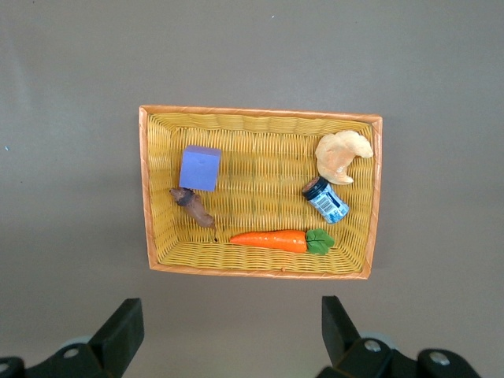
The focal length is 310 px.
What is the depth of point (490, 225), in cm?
57.8
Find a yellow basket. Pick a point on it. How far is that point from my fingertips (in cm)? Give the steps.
Where the fingertips would meet: at (233, 301), depth ≈ 16.4 cm
Yellow basket: at (268, 146), depth ≈ 55.4 cm
Forward = object depth - fingertip depth = 55.4 - 16.4 = 39.0 cm
Right of the fingertips ≈ 3.8 cm
Down from the fingertips ≈ -14.0 cm
Distance = √(forward² + right² + down²) = √(39.0² + 3.8² + (-14.0)²) = 41.6 cm
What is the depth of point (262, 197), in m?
0.573
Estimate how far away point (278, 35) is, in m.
0.528
